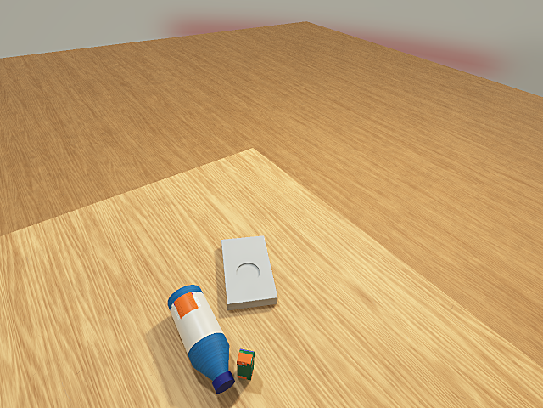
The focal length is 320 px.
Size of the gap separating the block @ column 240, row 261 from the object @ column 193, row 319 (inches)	1.2 in
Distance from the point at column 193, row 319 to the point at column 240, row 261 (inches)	6.5 in
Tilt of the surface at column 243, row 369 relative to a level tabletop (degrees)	90°
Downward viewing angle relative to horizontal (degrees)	41°
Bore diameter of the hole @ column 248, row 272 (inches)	1.8 in
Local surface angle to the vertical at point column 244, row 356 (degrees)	90°
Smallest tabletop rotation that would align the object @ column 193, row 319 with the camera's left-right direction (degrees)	59°
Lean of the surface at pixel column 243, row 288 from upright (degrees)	90°
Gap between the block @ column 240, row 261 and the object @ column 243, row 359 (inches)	3.9 in
